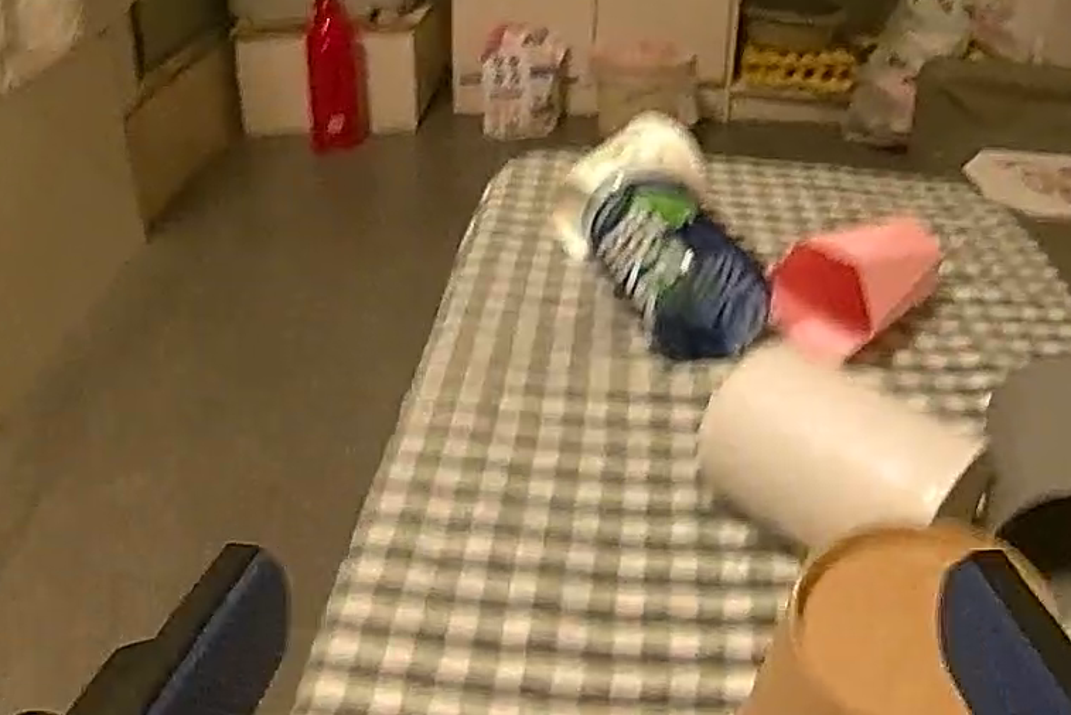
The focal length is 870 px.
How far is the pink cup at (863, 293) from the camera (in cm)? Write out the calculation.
True span: about 6.2 cm
Endpoints: (816, 233), (890, 328)
Span in pixels = sqrt((890 - 816)^2 + (328 - 233)^2) = 120 px
Distance = focal length * true span / span in pixels = 870 * 6.2 / 120 = 45.0 cm
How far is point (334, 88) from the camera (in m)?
1.96
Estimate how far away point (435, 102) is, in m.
2.28
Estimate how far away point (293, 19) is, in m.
1.97
